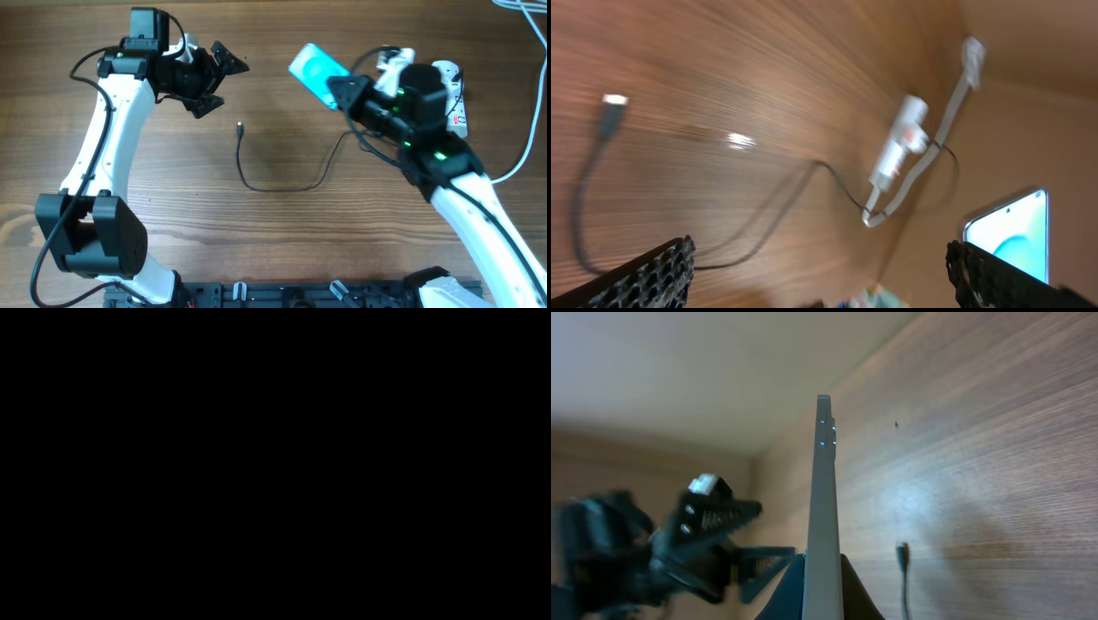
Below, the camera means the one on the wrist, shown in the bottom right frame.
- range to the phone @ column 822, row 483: 100 millimeters
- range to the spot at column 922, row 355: 439 millimeters
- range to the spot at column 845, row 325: 479 millimeters
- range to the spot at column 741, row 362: 553 millimeters
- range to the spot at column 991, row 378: 338 millimeters
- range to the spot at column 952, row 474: 355 millimeters
